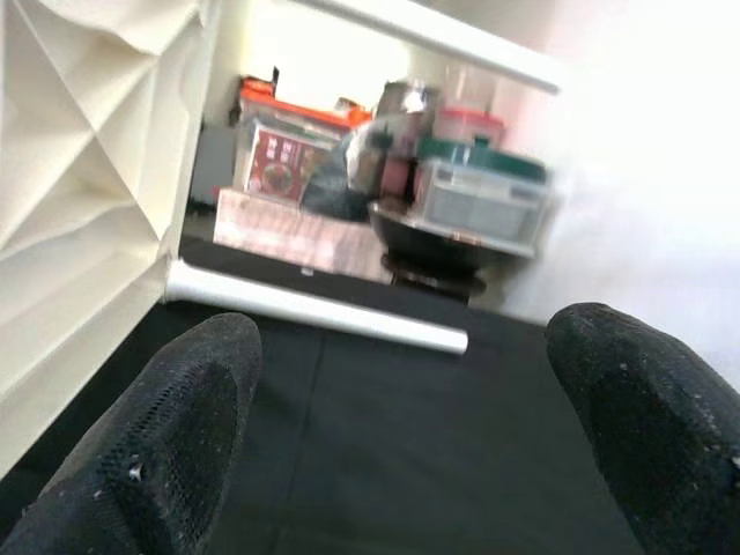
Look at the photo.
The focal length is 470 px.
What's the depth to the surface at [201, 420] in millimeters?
71 millimeters
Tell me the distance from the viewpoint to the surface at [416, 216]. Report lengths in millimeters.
1017 millimeters
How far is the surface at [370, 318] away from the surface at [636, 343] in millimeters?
563 millimeters
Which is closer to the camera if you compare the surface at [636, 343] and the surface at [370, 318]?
the surface at [636, 343]
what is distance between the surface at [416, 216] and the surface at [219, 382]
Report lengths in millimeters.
961 millimeters
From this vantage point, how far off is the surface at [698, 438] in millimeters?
62 millimeters
